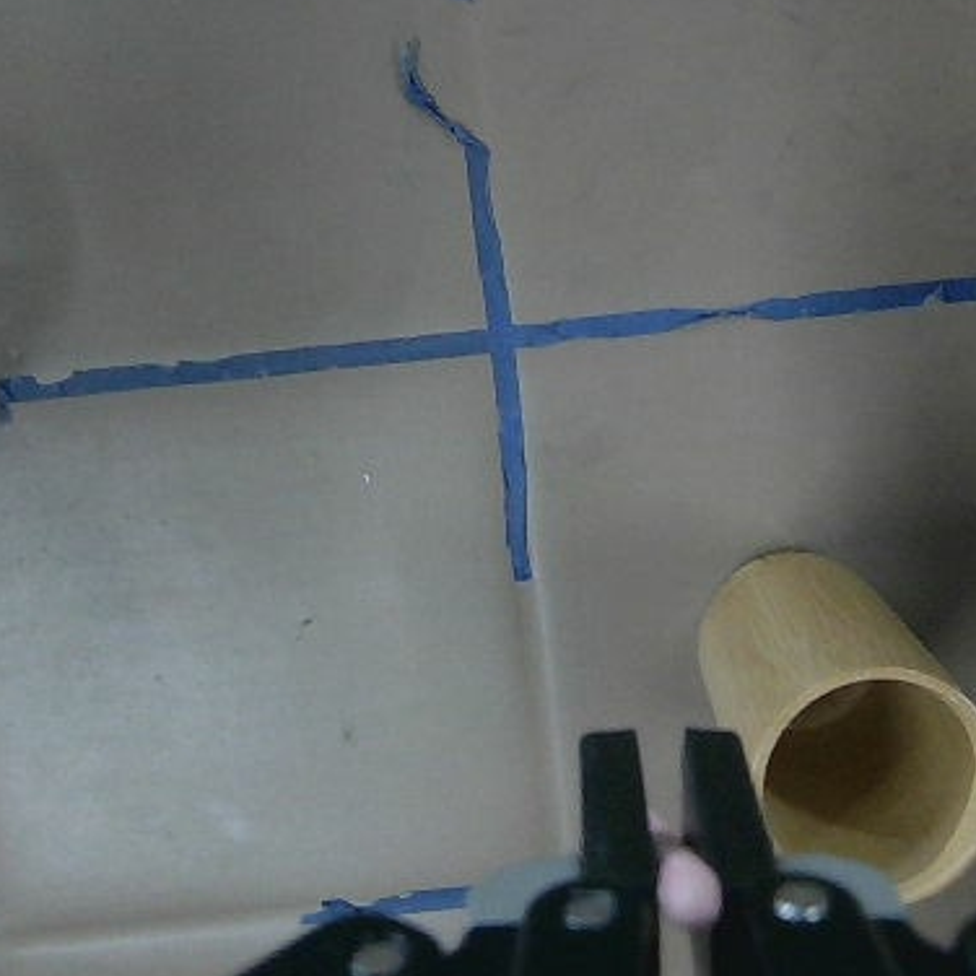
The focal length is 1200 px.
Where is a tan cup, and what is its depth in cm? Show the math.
Location: (873, 761)
Edge pixels: (720, 592), (957, 874)
Span in the image = sqrt((957 - 720)**2 + (874 - 592)**2) = 368 px
Real span ~ 13.8 cm
Depth = focal length * real span / span in the image = 1200 * 13.8 / 368 = 45.0 cm
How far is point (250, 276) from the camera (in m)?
0.48
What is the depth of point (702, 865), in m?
0.13
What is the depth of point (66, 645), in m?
0.50
